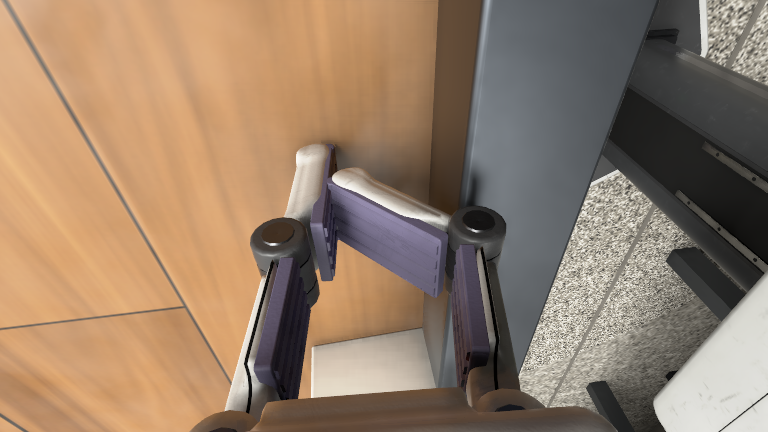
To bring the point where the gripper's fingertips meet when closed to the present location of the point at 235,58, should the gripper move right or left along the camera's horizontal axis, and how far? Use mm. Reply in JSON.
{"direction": "left", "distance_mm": 37}

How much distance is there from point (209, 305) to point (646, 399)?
319.9 cm

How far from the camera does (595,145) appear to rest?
106 millimetres

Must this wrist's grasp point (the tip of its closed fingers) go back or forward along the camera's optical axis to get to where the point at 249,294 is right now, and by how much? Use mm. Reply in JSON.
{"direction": "forward", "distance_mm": 50}

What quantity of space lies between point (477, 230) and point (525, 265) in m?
0.045

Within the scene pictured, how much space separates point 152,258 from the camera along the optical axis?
164mm

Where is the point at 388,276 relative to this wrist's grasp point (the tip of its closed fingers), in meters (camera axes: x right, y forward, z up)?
(0.010, 0.054, -0.037)

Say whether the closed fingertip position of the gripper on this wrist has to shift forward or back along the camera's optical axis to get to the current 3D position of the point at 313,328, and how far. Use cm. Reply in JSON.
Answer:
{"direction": "forward", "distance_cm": 7.3}

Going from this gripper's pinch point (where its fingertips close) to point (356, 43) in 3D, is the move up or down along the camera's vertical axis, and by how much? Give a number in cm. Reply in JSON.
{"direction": "up", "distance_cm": 4.5}

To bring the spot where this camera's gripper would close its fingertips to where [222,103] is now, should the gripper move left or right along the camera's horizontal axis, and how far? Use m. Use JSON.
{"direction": "left", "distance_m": 0.045}

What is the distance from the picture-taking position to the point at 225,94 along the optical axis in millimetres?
124

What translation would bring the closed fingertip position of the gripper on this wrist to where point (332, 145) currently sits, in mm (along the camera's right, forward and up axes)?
(-11, 2, 17)

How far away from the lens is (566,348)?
198.9 centimetres

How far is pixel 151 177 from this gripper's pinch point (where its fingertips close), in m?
0.076

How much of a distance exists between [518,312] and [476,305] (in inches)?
3.08

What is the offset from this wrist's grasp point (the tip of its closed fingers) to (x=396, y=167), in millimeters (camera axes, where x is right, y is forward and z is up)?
(12, 14, 11)

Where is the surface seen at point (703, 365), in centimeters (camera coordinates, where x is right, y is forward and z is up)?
(30.6, 37.5, -14.3)

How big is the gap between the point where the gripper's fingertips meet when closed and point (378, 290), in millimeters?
75

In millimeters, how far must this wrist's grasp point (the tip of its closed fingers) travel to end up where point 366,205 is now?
23

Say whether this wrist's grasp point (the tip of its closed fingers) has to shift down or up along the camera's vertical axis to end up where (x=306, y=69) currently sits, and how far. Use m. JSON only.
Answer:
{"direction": "up", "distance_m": 0.038}
